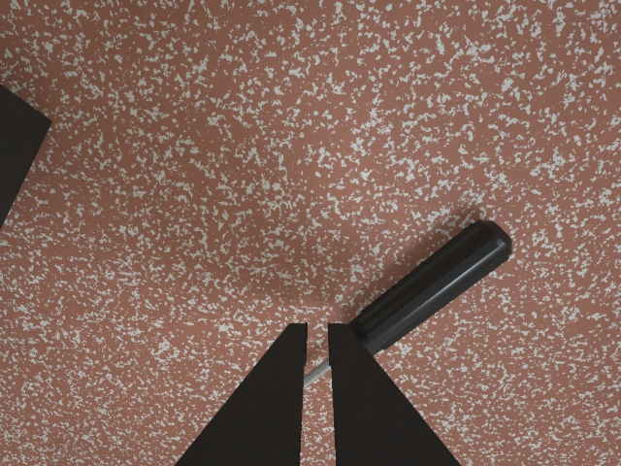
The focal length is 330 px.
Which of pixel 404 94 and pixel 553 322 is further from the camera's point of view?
pixel 553 322

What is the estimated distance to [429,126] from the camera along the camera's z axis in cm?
12.2

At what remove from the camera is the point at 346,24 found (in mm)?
113

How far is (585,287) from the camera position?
138 millimetres

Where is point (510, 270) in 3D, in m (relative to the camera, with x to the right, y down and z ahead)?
(0.083, 0.015, 0.138)

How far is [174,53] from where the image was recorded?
119mm

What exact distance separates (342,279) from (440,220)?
4.6cm

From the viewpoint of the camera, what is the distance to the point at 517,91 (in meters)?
0.116

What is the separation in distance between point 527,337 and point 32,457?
0.881 feet

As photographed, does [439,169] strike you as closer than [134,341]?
Yes

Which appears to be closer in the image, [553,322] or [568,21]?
[568,21]

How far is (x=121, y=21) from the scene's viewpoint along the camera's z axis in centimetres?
11.6

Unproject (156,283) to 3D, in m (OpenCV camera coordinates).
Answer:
(-0.068, 0.023, 0.149)

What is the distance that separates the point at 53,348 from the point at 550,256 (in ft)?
0.751

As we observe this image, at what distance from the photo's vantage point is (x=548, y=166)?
0.406ft

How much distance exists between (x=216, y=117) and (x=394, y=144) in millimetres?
67

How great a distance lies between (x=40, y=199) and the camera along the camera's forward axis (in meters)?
0.139
